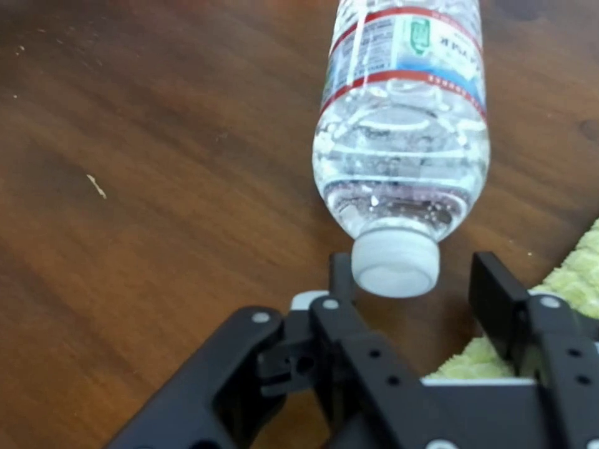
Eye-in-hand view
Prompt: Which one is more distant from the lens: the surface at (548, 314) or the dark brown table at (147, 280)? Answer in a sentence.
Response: I'd go with the dark brown table at (147, 280).

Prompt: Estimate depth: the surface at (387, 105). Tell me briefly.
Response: 141 mm from the camera.

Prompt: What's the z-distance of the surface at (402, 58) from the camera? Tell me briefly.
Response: Approximately 146 mm.

